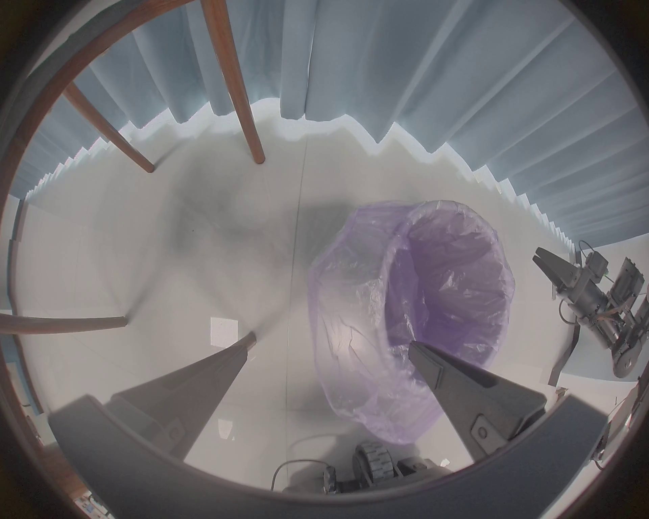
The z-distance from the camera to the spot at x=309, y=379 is 13.7 in.
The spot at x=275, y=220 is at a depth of 15.1 in.
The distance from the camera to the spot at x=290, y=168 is 15.9 in.
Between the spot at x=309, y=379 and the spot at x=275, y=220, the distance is 14.5 in.
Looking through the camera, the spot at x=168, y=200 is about 13.6 in away.
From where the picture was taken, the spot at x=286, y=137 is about 16.3 in away.
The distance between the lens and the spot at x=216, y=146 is 15.0 in.
